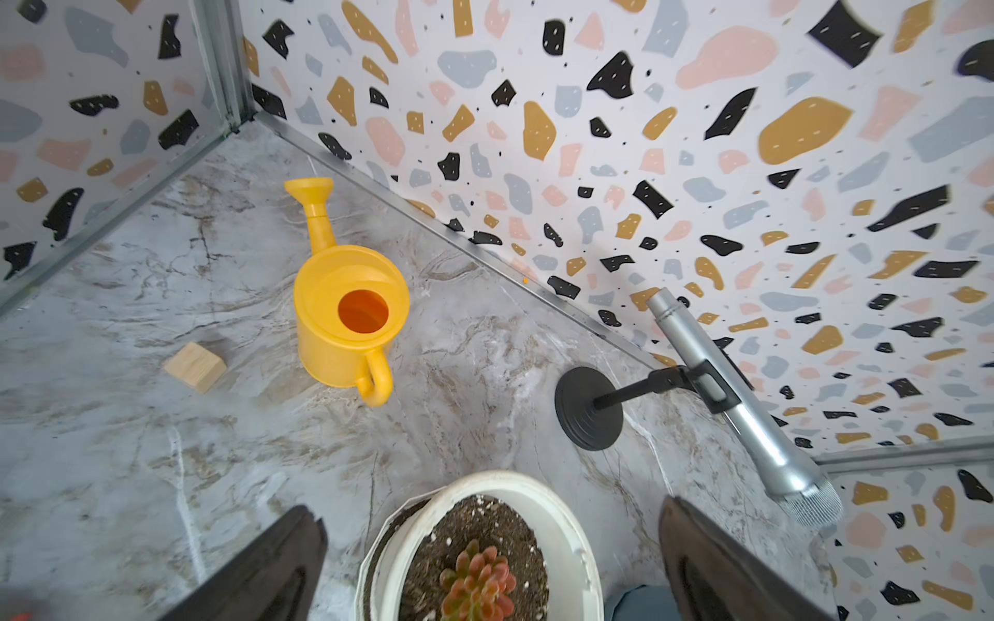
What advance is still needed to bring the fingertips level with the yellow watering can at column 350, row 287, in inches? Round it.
About 9 in, forward only.
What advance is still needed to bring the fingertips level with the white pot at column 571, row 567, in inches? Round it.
About 4 in, forward only.
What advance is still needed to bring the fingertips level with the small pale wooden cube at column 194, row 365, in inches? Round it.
About 8 in, forward only.
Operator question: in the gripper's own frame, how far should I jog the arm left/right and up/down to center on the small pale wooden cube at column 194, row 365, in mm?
Move 266 mm to the left and 84 mm down.
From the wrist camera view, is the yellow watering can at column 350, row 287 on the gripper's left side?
yes
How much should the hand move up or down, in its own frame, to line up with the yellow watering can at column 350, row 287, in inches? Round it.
The gripper's vertical error to the yellow watering can at column 350, row 287, expressed in its own frame, is 1 in down.
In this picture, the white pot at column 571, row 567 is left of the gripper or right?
Right, as far as I can tell.
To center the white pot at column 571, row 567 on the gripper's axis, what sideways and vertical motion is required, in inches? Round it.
The sideways and vertical offset from the gripper's axis to the white pot at column 571, row 567 is 3 in to the right and 8 in down.
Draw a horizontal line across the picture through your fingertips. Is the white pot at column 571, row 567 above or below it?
The white pot at column 571, row 567 appears below the fingertips in the picture.
